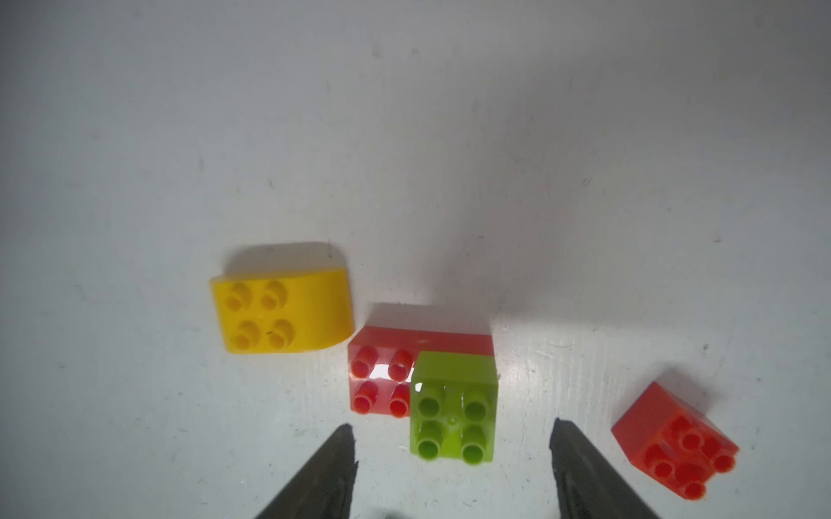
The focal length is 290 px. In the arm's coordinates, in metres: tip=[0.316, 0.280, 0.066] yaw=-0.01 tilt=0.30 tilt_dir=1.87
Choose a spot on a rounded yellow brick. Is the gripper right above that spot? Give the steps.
Rounded yellow brick: pixel (281, 310)
Spot straight below the gripper: (445, 409)
Gap right in the picture ≈ -0.072 m
Gap up in the picture ≈ 0.027 m
Picture right, in the arm's axes = (cos(yaw), sin(yaw)) = (cos(-0.01), sin(-0.01)) = (1.000, -0.010)
Picture up, in the arm's axes = (-sin(yaw), cos(yaw)) = (0.010, 1.000)
Move = gap right × picture right + gap up × picture up = -0.072 × (1.000, -0.010) + 0.027 × (0.010, 1.000) = (-0.072, 0.028) m
Target = tip + move = (0.316, 0.280) + (-0.072, 0.028) = (0.244, 0.308) m
Length of the move = √((-0.072)² + 0.028²) = 0.077 m
Lined up (within 0.02 m)? 0.077 ≥ 0.02, so no
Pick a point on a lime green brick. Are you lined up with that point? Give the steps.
Lime green brick: pixel (453, 407)
Spot straight below the gripper: (445, 409)
Gap right in the picture ≈ 0.003 m
Gap up in the picture ≈ 0.000 m
Picture right, in the arm's axes = (cos(yaw), sin(yaw)) = (cos(-0.01), sin(-0.01)) = (1.000, -0.010)
Picture up, in the arm's axes = (-sin(yaw), cos(yaw)) = (0.010, 1.000)
Move = gap right × picture right + gap up × picture up = 0.003 × (1.000, -0.010) + 0.000 × (0.010, 1.000) = (0.003, 0.000) m
Target = tip + move = (0.316, 0.280) + (0.003, 0.000) = (0.319, 0.280) m
Length of the move = √(0.003² + 0.000²) = 0.003 m
Lined up (within 0.02 m)? 0.003 < 0.02, so yes
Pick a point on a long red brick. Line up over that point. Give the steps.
Long red brick: pixel (382, 377)
Spot straight below the gripper: (445, 409)
Gap right in the picture ≈ -0.029 m
Gap up in the picture ≈ 0.000 m
Picture right, in the arm's axes = (cos(yaw), sin(yaw)) = (cos(-0.01), sin(-0.01)) = (1.000, -0.010)
Picture up, in the arm's axes = (-sin(yaw), cos(yaw)) = (0.010, 1.000)
Move = gap right × picture right + gap up × picture up = -0.029 × (1.000, -0.010) + 0.000 × (0.010, 1.000) = (-0.029, 0.000) m
Target = tip + move = (0.316, 0.280) + (-0.029, 0.000) = (0.287, 0.280) m
Length of the move = √((-0.029)² + 0.000²) = 0.029 m
Lined up before moving (within 0.02 m)? 0.029 ≥ 0.02, so no
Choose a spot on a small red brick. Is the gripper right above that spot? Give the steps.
Small red brick: pixel (674, 450)
Spot straight below the gripper: (445, 409)
Gap right in the picture ≈ 0.097 m
Gap up in the picture ≈ -0.028 m
Picture right, in the arm's axes = (cos(yaw), sin(yaw)) = (cos(-0.01), sin(-0.01)) = (1.000, -0.010)
Picture up, in the arm's axes = (-sin(yaw), cos(yaw)) = (0.010, 1.000)
Move = gap right × picture right + gap up × picture up = 0.097 × (1.000, -0.010) + (-0.028) × (0.010, 1.000) = (0.097, -0.029) m
Target = tip + move = (0.316, 0.280) + (0.097, -0.029) = (0.413, 0.251) m
Length of the move = √(0.097² + (-0.029)²) = 0.101 m
Lined up (within 0.02 m)? 0.101 ≥ 0.02, so no
